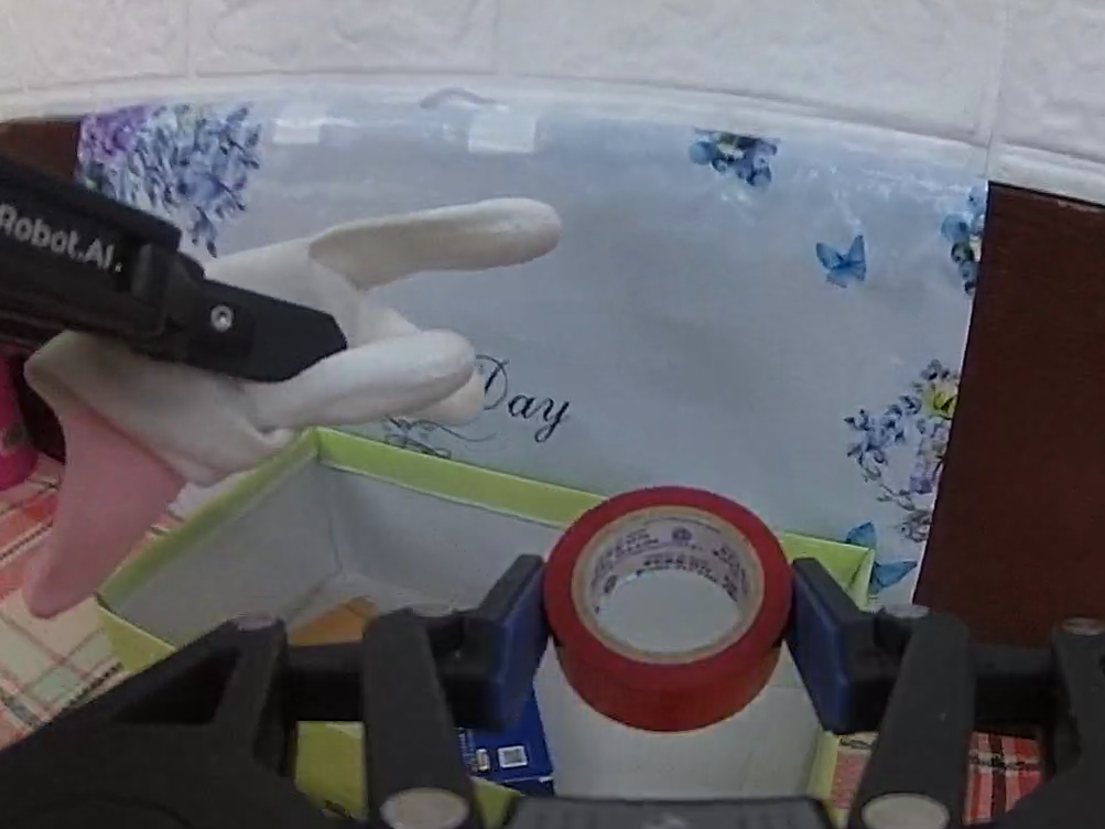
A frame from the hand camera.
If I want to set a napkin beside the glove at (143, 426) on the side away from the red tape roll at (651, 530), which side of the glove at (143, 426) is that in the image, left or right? left
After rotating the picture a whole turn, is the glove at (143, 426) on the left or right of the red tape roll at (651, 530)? left
